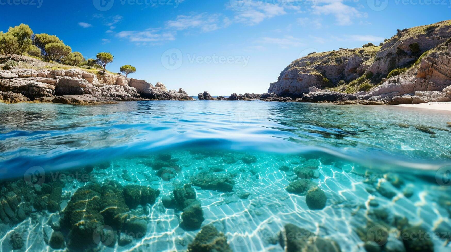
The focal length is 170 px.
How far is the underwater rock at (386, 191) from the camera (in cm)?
274.4
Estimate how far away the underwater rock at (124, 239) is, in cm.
254.1
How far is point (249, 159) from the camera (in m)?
4.250
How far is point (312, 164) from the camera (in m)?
3.801
